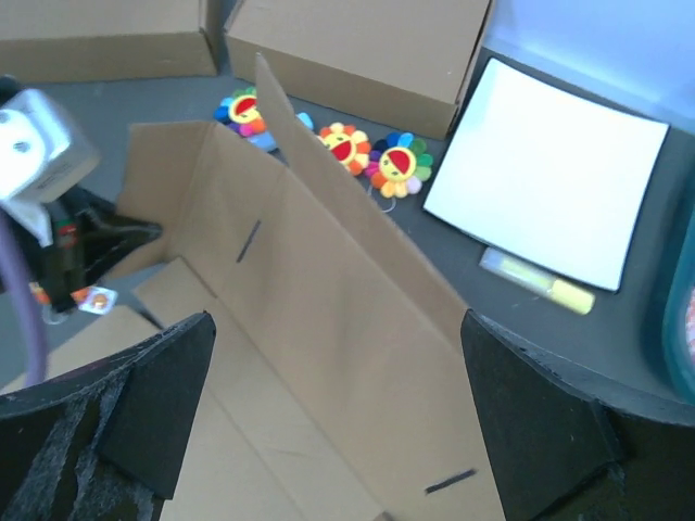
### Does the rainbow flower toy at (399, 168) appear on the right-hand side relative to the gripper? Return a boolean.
true

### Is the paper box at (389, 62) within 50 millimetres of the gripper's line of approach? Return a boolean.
false

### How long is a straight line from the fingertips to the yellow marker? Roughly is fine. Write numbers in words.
three hundred forty-eight millimetres

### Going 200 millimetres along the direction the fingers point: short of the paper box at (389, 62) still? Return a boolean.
true

